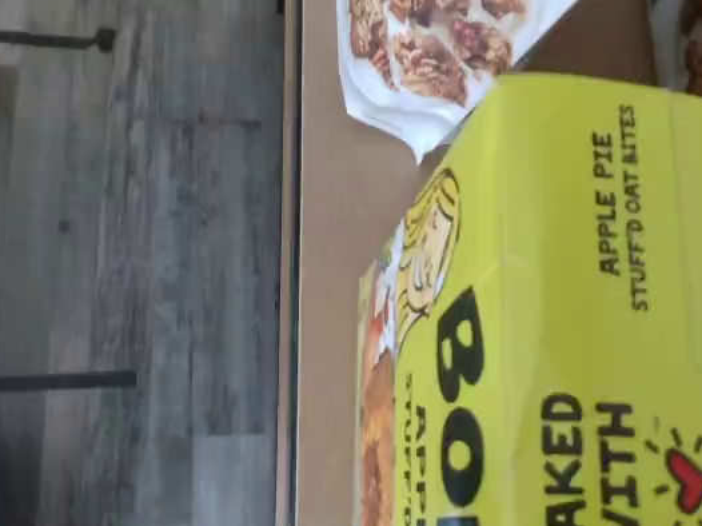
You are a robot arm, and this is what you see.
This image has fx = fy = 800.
I need the actual distance from pixel (215, 355) to pixel (574, 151), not the on-screen one.
35.1 inches.
How far into the scene is pixel (665, 523), counting from the camera?
5.2 inches.
If I'm looking through this camera, how far away is pixel (573, 494)?
5.2 inches.
In the actual world, pixel (557, 359) is how far from pixel (573, 494)?
0.9 inches.
What distance is pixel (574, 491) from the camera at?
5.2 inches.
Could you estimate how far pixel (215, 355) is from the camera?
39.6 inches.
Where along the depth axis is pixel (234, 152), counting from the camera?
42.9 inches.
